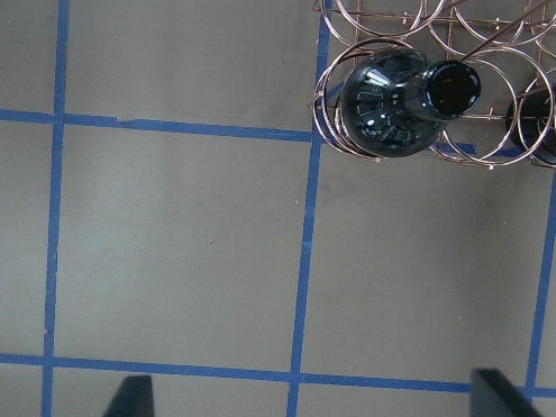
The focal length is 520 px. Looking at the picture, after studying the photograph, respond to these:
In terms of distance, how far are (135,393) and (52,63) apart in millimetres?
430

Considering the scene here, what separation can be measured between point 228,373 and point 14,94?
34.1 centimetres

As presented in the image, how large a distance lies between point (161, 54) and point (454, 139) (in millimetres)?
292

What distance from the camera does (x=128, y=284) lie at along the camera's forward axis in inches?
20.15

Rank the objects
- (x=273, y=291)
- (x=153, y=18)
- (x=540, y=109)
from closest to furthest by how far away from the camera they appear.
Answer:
(x=540, y=109)
(x=153, y=18)
(x=273, y=291)

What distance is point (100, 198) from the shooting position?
0.499 meters

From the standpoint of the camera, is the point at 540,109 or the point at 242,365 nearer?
the point at 540,109

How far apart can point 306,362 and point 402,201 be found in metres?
0.187

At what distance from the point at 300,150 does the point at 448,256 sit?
18.1 cm

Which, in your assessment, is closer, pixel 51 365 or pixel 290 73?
pixel 290 73

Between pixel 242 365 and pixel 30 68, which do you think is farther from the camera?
pixel 242 365

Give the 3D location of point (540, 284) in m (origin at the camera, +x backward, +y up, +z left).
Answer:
(-0.523, -0.076, -0.263)

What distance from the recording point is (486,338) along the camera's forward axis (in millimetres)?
529

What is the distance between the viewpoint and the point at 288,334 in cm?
52.3

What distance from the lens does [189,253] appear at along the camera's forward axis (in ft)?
1.670

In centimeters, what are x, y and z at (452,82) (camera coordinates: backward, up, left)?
(-24.0, 5.9, -8.1)

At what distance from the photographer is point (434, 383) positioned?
534mm

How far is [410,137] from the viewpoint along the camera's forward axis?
0.327 metres

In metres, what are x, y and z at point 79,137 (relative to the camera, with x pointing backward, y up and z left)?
(-0.490, 0.067, 0.189)

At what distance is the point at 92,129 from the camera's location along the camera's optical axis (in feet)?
1.607

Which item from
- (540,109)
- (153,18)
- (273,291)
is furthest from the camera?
(273,291)

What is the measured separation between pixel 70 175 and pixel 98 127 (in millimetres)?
54

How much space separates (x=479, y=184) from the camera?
50.7cm
